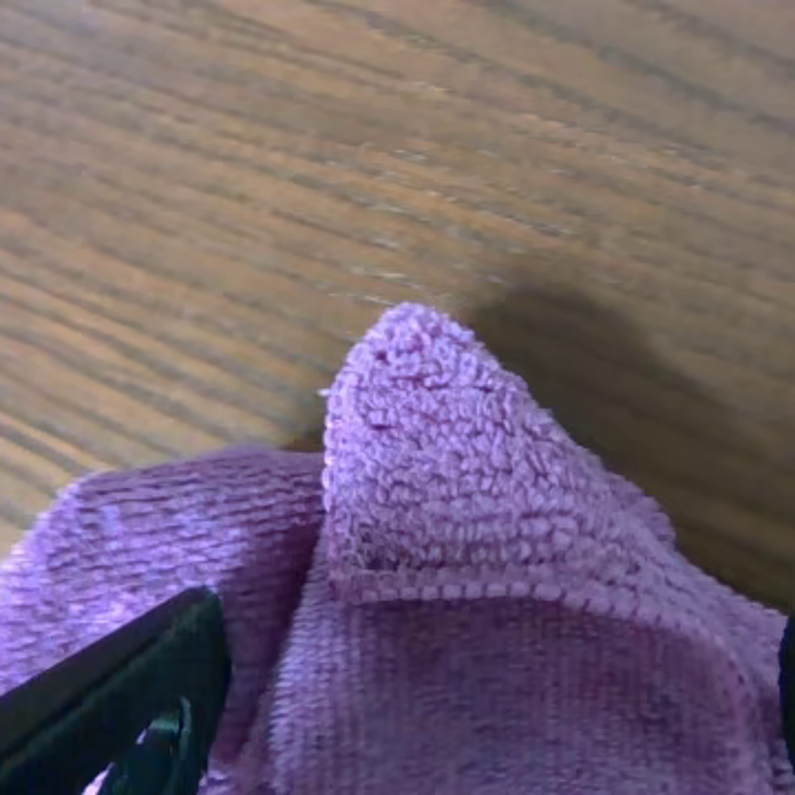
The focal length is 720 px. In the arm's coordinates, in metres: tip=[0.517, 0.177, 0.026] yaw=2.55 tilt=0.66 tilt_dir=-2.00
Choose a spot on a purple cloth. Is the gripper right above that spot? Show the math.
Purple cloth: at (489, 643)
Spot straight below the gripper: (497, 656)
Gap right in the picture ≈ 0.000 m
Gap up in the picture ≈ 0.002 m
Picture right, in the arm's axes = (cos(yaw), sin(yaw)) = (cos(2.55), sin(2.55)) = (-0.830, 0.558)
Picture up, in the arm's axes = (-sin(yaw), cos(yaw)) = (-0.558, -0.830)
Move = gap right × picture right + gap up × picture up = 0.000 × (-0.830, 0.558) + 0.002 × (-0.558, -0.830) = (-0.001, -0.002) m
New position = tip + move = (0.517, 0.177) + (-0.001, -0.002) = (0.516, 0.175) m
Distance to move = √((-0.001)² + (-0.002)²) = 0.002 m
Lined up (within 0.02 m)? 0.002 < 0.02, so yes
